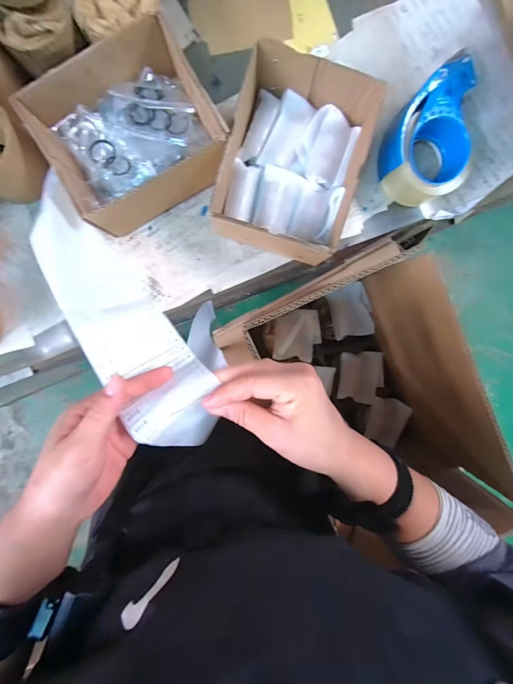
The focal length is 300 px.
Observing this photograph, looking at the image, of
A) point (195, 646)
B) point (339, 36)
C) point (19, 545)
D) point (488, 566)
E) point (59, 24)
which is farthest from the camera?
point (339, 36)

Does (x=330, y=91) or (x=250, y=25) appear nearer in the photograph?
(x=330, y=91)

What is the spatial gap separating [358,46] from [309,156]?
0.554 feet

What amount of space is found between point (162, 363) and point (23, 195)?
12.02 inches

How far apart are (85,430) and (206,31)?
1.713 ft

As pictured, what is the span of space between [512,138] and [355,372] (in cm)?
41.4

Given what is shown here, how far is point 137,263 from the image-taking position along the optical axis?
42.2 cm

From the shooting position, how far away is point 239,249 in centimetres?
42.9

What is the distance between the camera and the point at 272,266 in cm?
43.3

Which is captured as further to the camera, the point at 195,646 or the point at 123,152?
the point at 123,152

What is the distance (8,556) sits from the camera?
0.213m

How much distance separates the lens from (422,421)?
1.728ft

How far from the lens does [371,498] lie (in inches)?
9.91

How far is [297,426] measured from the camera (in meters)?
0.231

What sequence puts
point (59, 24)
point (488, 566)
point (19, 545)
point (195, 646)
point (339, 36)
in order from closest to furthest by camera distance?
point (195, 646)
point (19, 545)
point (488, 566)
point (59, 24)
point (339, 36)

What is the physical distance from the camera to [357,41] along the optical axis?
41.1 cm

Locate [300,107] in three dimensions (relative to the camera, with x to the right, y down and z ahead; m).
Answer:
(0.055, -0.295, 0.380)

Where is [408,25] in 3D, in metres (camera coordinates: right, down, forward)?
(0.210, -0.437, 0.418)

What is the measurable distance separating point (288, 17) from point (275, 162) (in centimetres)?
20.8

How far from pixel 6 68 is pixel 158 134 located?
7.11 inches

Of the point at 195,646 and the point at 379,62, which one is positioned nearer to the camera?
the point at 195,646

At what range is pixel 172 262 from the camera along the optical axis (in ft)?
1.407

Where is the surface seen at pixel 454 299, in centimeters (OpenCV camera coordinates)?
(91.4, -19.8, 139.8)
